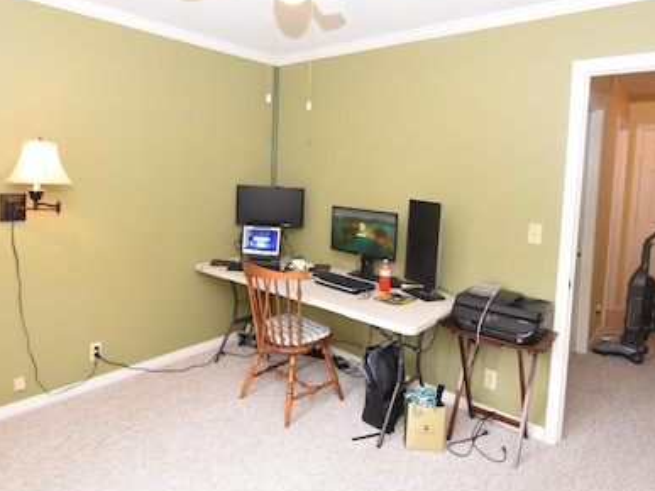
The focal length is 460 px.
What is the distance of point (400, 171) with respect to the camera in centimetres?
307

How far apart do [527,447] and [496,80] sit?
2024 mm

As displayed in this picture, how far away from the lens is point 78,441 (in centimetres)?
246

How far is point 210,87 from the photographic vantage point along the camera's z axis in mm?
3266

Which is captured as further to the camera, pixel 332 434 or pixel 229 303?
pixel 229 303

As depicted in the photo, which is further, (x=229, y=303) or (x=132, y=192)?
(x=229, y=303)

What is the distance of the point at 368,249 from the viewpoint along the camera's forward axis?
10.4ft

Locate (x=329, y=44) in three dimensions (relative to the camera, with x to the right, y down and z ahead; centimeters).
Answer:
(1, -147, 322)

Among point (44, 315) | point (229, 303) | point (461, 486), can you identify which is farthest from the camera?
point (229, 303)

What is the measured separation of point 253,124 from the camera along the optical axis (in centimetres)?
361

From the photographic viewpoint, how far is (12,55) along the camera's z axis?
2.30m

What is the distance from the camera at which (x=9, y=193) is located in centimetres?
241

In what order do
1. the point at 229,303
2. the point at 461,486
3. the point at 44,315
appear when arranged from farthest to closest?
the point at 229,303 → the point at 44,315 → the point at 461,486

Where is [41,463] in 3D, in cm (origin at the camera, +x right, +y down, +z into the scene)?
(-138, 103, 227)

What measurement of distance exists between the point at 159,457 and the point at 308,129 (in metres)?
2.39

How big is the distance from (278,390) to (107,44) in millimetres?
2420

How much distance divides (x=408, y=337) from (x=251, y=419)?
1.13m

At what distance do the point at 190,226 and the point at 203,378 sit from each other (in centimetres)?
107

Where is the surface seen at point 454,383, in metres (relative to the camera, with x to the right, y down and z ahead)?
(0.80, 0.86, 3.05)

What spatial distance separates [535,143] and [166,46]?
2399 millimetres

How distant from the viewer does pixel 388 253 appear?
10.1 ft

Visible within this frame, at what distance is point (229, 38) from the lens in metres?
3.15

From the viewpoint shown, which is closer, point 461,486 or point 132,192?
point 461,486
